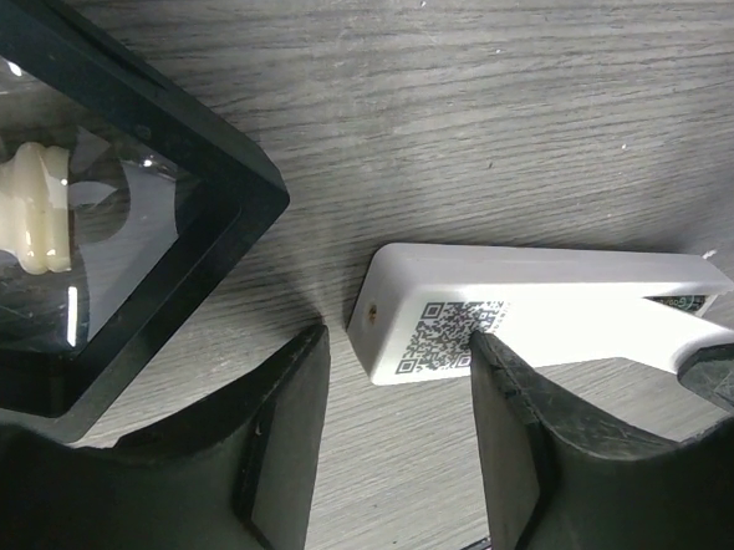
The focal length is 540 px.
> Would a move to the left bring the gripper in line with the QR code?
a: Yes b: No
b
